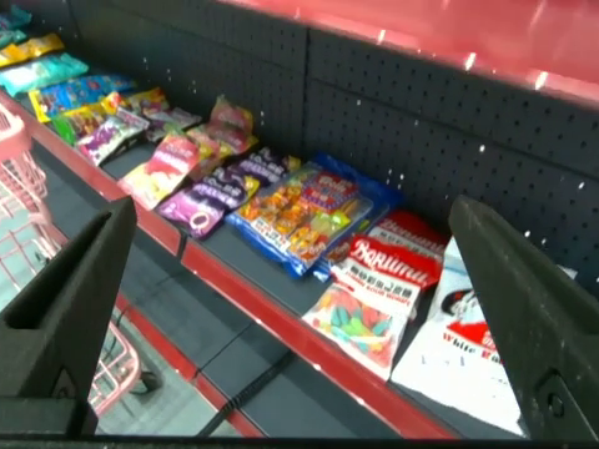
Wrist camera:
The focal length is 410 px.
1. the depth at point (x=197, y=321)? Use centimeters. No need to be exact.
Estimated at 100 cm.
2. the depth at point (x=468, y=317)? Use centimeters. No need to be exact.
Estimated at 52 cm.
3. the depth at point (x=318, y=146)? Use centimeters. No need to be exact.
Estimated at 77 cm.
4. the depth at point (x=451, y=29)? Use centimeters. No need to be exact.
Estimated at 23 cm.
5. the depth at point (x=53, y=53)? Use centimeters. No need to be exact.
Estimated at 116 cm.
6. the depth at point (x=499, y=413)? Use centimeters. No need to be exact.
Estimated at 47 cm.
